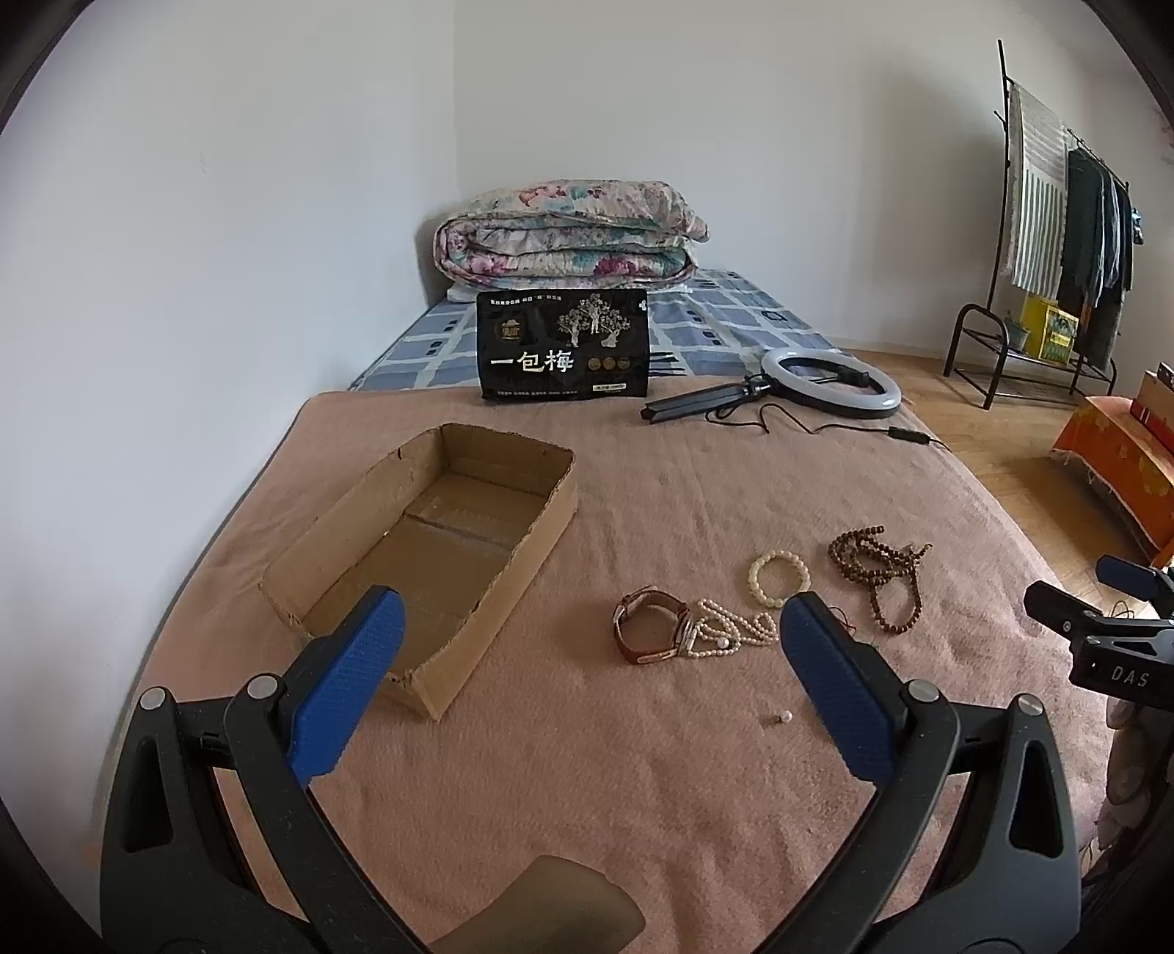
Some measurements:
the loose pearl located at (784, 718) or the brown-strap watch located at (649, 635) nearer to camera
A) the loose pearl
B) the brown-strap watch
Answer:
A) the loose pearl
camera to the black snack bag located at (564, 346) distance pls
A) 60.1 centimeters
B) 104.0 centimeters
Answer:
A) 60.1 centimeters
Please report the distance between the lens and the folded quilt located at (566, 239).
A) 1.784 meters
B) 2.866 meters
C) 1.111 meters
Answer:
C) 1.111 meters
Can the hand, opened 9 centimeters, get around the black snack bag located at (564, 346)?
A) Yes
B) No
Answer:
B) No
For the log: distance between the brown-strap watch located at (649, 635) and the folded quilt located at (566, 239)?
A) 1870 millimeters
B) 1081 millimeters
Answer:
B) 1081 millimeters
